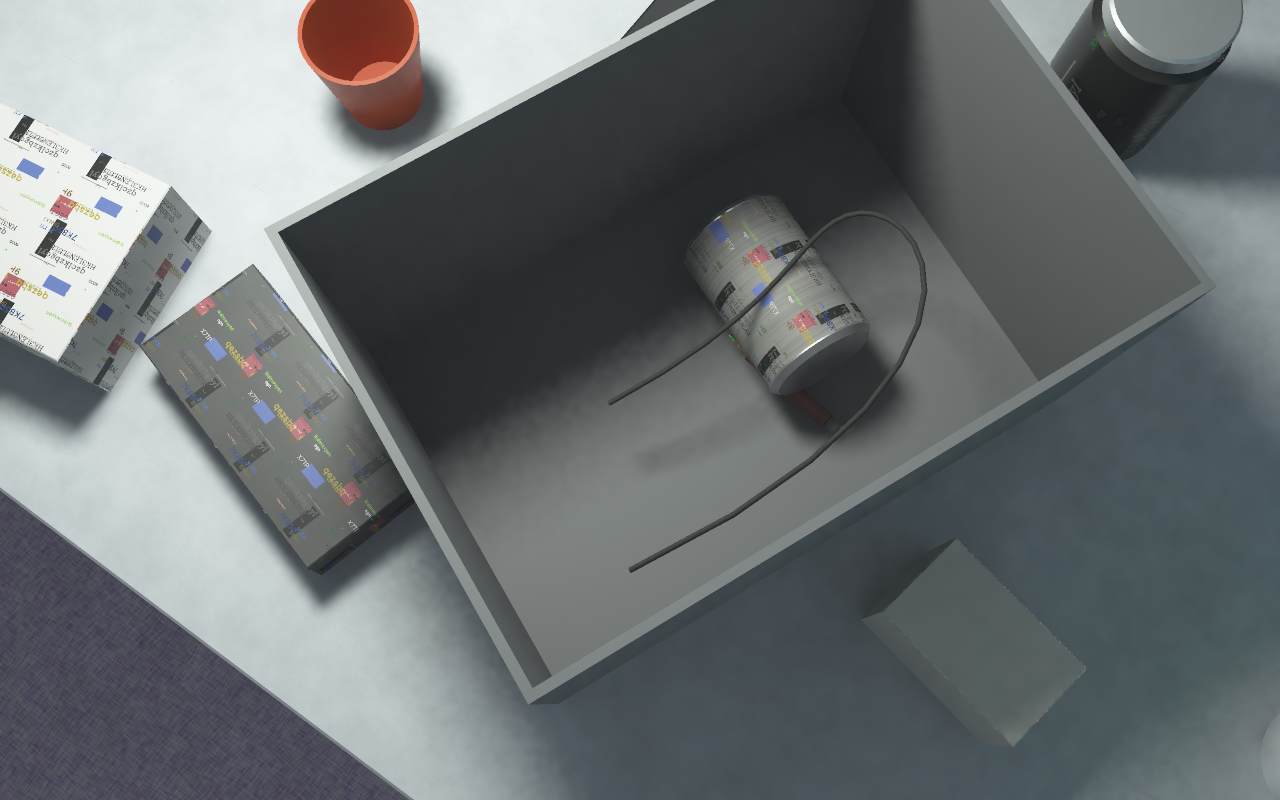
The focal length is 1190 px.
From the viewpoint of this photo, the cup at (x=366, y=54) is 82.7 cm away.
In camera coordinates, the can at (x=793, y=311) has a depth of 71.2 cm.
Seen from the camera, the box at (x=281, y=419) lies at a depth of 74.0 cm.
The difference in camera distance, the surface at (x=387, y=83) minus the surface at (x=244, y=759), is -81.2 cm.
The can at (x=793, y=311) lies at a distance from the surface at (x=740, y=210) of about 7.4 cm.
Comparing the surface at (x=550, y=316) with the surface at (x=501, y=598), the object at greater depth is the surface at (x=550, y=316).
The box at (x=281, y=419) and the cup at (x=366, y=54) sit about 26.9 cm from each other.
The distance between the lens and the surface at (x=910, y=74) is 72.5 cm.
